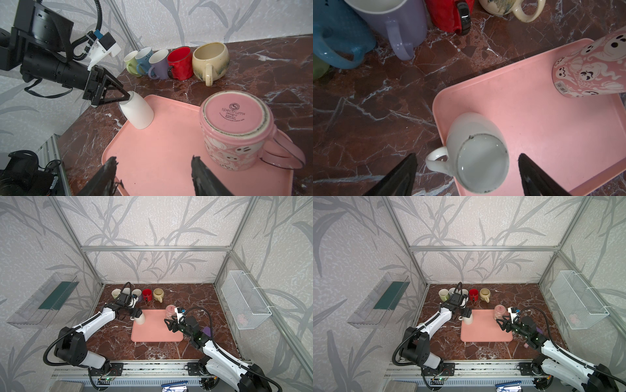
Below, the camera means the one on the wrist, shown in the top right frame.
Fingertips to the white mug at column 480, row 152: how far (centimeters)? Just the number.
1.3
